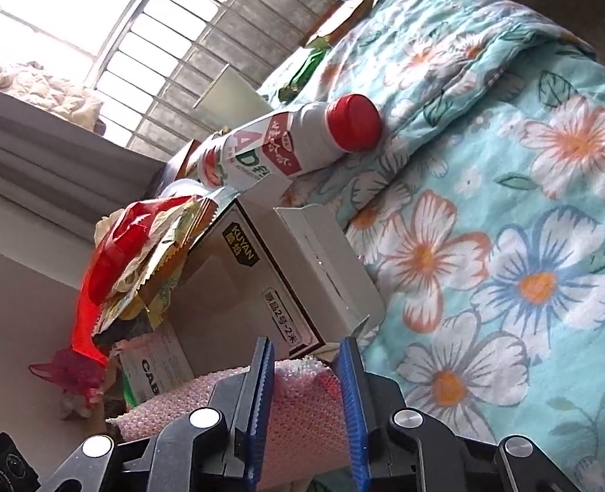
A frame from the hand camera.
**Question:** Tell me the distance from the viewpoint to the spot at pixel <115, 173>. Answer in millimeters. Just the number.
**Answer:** 1389

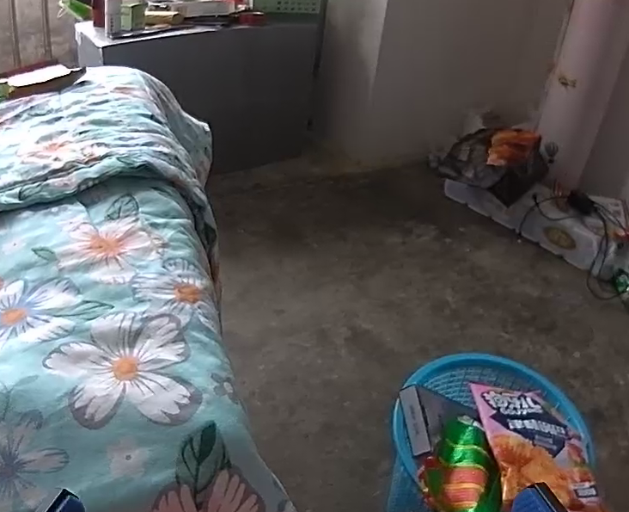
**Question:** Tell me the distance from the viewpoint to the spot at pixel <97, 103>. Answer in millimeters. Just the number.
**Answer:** 474

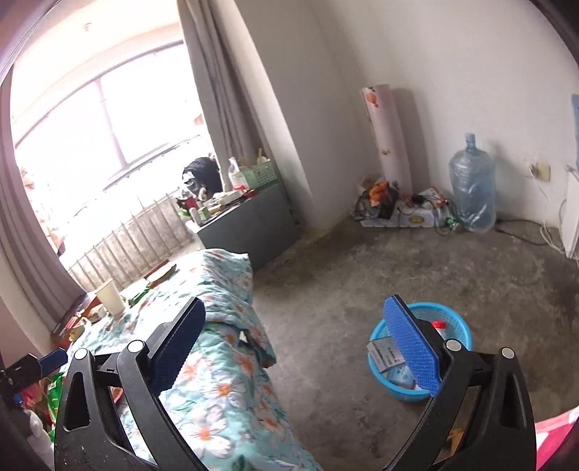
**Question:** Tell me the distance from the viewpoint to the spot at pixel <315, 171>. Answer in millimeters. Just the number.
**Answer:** 1300

